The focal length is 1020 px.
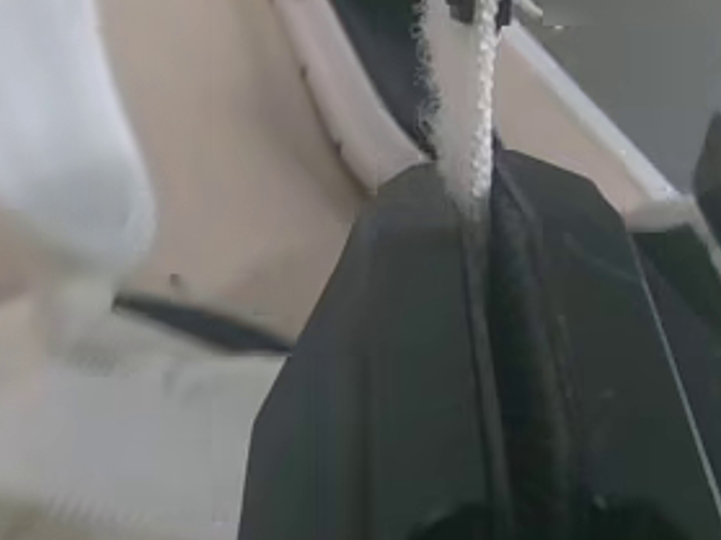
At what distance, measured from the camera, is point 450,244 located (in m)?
0.075

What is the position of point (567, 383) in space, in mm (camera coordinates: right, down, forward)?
(13, 7, 64)

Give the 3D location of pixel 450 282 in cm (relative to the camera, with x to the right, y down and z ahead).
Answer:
(0.6, 0.1, 7.1)

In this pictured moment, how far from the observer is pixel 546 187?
8.0 cm

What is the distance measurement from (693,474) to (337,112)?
0.319 m

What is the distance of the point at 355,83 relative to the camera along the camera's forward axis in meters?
0.369

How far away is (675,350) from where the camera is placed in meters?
0.067

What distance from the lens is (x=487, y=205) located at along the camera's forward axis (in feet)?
0.268

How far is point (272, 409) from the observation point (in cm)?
6.7

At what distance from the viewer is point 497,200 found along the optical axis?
0.266 feet

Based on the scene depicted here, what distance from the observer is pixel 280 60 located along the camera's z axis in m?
0.392

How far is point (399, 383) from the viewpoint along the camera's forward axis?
64 mm

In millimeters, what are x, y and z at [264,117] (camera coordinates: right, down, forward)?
(-34, -54, 358)

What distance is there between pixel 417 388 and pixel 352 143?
306 millimetres
